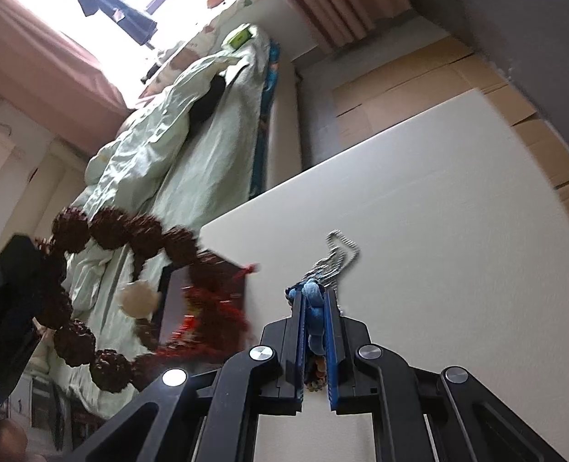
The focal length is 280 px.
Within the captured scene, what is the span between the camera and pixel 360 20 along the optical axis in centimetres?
118.5

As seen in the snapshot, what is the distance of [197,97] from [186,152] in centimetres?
17.8

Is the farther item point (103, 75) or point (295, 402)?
point (103, 75)

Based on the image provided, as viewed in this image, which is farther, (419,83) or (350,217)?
(419,83)

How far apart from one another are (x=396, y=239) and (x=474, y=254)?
2.75 inches

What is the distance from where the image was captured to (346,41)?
1.29 metres

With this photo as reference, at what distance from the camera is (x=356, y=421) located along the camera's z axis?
17.2cm

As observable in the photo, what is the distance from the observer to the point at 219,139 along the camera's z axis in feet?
2.10

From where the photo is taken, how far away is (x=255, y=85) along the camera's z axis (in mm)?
887

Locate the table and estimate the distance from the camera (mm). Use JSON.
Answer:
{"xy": [449, 233], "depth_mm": 194}

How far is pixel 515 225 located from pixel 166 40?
2.83 m

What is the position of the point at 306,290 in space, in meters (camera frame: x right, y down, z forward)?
(0.009, 0.025, 0.116)

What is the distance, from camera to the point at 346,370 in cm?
7.1

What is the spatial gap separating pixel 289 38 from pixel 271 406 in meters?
1.80

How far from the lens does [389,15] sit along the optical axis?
115.0 centimetres

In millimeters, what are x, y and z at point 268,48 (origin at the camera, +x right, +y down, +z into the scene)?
(-99, -893, 1175)

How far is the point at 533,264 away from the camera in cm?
13.6

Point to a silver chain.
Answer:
(334, 260)
